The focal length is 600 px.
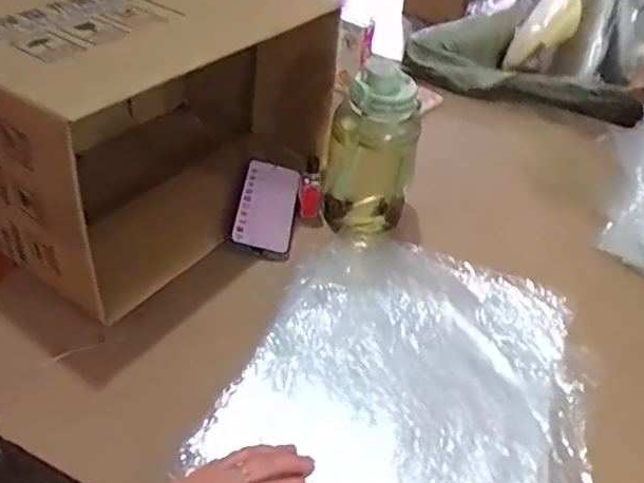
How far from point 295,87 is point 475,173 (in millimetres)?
372

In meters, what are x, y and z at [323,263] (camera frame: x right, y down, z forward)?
(0.002, 0.027, 0.745)

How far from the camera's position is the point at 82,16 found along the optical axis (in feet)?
2.039

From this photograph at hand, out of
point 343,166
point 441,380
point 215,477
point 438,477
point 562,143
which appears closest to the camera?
point 215,477

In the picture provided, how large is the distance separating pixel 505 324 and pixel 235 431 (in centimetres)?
33.7

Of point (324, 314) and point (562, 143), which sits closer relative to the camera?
point (324, 314)

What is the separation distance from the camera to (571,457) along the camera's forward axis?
1.856 ft

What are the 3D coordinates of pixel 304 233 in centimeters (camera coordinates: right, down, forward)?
(-2.3, -1.0, 77.8)

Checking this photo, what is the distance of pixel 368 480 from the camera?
0.538m

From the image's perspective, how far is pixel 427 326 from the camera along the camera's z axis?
27.00 inches

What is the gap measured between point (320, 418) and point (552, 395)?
24.5cm

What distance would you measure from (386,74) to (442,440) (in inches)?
16.17

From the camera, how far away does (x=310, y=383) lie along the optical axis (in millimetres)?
607

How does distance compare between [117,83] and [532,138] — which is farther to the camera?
[532,138]

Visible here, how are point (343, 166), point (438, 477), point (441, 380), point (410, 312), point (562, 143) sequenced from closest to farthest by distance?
point (438, 477)
point (441, 380)
point (410, 312)
point (343, 166)
point (562, 143)

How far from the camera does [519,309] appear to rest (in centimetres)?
71.4

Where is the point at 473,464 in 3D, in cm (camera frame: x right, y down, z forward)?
(14.2, 21.0, 56.0)

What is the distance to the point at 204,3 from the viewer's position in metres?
0.752

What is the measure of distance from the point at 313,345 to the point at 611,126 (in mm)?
764

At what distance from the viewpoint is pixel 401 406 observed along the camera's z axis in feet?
1.976

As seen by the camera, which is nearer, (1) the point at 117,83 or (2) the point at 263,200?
(1) the point at 117,83

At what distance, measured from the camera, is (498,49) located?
4.117ft

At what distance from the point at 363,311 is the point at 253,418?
18.7cm
